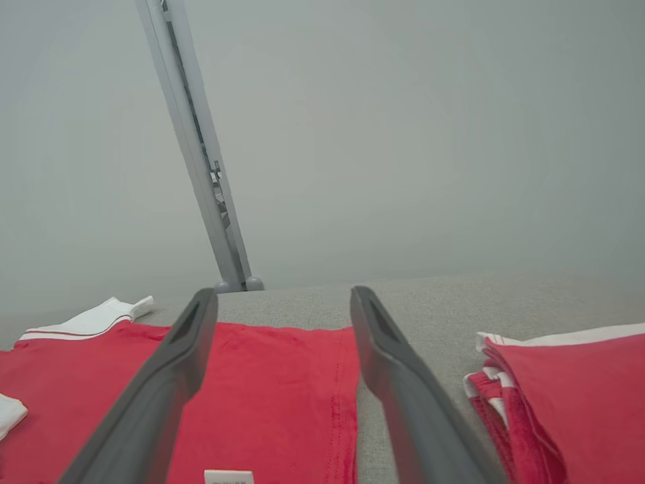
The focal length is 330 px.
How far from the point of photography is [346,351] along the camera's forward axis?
0.894ft

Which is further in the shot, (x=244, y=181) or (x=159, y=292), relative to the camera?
(x=159, y=292)

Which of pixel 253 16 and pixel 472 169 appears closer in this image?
pixel 253 16

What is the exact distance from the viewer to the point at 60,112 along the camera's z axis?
603 mm

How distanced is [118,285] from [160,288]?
114 millimetres

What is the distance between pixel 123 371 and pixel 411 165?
538mm

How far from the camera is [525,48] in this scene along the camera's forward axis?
53.9 centimetres

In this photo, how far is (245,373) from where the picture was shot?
10.63 inches

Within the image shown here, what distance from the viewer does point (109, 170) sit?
645 millimetres

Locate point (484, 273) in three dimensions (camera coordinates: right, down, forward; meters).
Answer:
(0.190, 0.039, 0.419)

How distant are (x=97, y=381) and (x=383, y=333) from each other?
0.310 meters

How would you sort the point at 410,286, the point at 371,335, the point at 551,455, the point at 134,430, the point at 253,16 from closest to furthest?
the point at 134,430 → the point at 371,335 → the point at 551,455 → the point at 410,286 → the point at 253,16

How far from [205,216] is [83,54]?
1.176ft

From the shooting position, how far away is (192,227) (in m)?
0.688

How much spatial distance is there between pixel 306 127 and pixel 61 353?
19.60 inches

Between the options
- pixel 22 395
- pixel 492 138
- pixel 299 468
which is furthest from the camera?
pixel 492 138

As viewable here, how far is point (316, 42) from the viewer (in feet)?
1.807

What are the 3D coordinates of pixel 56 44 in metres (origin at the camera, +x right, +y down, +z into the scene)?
(-0.477, -0.360, 0.556)

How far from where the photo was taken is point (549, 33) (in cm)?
52.9

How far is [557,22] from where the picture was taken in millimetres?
523

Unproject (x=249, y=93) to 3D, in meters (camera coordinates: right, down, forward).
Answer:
(-0.129, -0.258, 0.587)

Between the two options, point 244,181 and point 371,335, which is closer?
point 371,335

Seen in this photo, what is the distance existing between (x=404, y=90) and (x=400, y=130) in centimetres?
6.0
